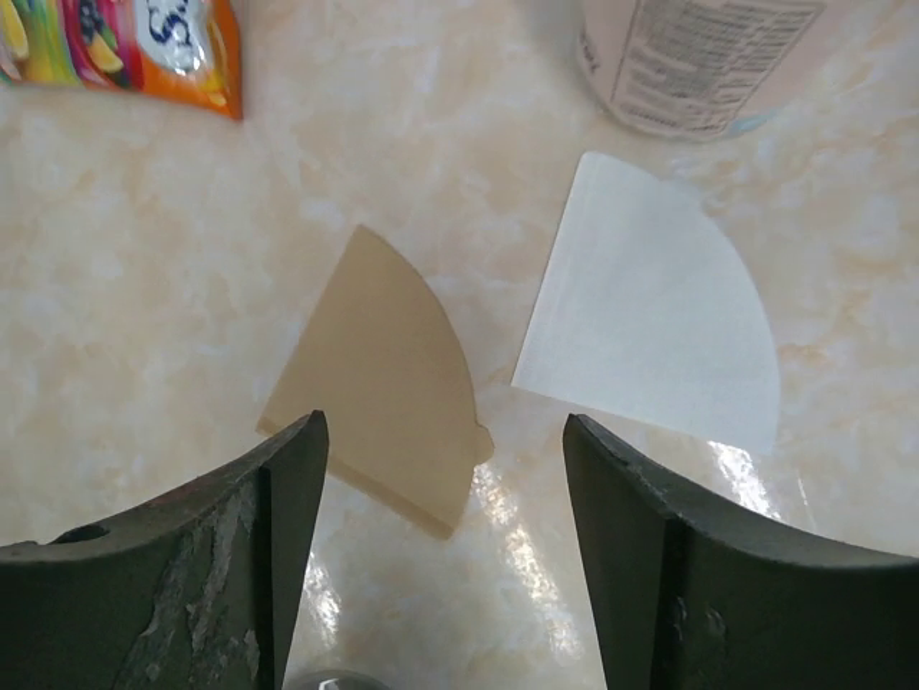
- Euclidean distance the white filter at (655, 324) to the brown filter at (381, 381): 13.3 centimetres
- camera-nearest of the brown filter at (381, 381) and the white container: The white container
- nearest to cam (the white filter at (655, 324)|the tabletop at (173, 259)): The white filter
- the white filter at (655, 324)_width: 10.3 centimetres
